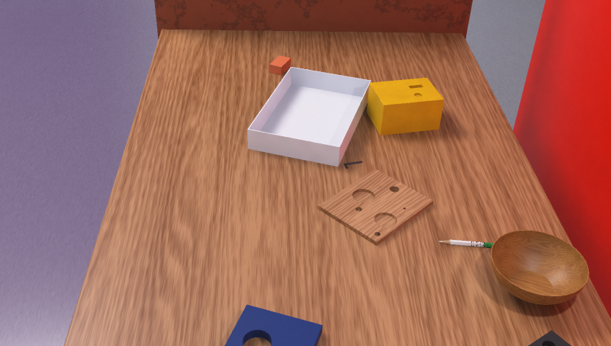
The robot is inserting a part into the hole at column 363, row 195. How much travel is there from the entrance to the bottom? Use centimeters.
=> 0.6 cm.
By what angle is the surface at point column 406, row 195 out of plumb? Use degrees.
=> 90°.
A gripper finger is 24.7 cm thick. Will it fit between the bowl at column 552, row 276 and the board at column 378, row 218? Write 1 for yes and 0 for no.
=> 0
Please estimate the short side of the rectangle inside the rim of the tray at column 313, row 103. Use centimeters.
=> 17.3 cm.
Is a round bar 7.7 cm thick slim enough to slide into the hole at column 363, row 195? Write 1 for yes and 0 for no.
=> 0
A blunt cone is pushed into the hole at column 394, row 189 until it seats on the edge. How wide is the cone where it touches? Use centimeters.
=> 1.7 cm.
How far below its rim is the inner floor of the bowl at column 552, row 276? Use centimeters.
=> 4.9 cm.
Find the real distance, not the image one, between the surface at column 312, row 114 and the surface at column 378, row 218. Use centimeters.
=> 34.4 cm.
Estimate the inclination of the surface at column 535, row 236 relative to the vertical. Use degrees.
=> 11°.
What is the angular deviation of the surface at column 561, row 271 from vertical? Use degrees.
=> 47°.
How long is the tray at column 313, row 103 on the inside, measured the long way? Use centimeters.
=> 26.1 cm.
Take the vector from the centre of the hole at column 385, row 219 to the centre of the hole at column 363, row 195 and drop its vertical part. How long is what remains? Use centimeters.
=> 7.0 cm.
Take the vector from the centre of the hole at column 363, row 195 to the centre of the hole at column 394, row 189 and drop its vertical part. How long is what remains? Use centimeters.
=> 5.9 cm.
